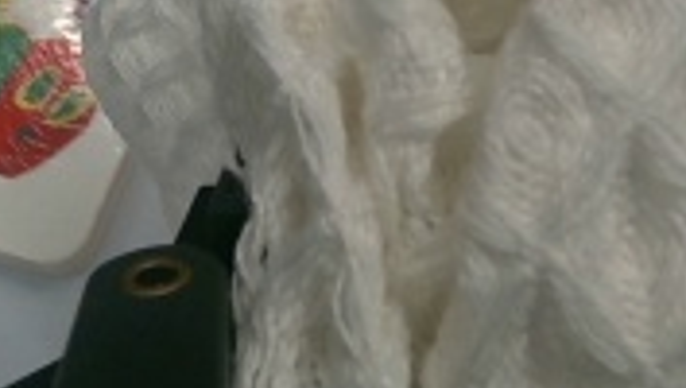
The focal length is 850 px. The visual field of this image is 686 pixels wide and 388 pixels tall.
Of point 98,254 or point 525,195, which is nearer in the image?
point 525,195

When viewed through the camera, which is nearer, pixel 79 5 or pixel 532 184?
pixel 532 184

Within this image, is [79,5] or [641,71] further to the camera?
[79,5]

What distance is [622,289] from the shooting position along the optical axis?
6.9cm

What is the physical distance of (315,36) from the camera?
84mm

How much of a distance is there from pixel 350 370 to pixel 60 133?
0.571ft

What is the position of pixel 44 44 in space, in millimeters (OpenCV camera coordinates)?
(-83, -42, 237)

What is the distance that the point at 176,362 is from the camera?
0.06m

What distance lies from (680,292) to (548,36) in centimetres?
2.4

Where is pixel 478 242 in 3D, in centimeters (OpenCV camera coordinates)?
(1.1, 0.4, 6.9)

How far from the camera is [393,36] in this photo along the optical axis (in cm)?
8.0

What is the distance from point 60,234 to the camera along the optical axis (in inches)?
8.48

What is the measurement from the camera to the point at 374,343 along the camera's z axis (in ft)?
0.24

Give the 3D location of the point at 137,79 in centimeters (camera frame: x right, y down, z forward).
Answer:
(-2.4, -1.3, 9.8)

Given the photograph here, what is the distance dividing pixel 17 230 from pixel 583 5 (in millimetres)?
176

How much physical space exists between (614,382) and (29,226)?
0.582 feet

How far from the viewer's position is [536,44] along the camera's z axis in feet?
0.23

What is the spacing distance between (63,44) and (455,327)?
0.20 m

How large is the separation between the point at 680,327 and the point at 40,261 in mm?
176

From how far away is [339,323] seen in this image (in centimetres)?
7.4

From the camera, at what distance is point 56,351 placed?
0.21m
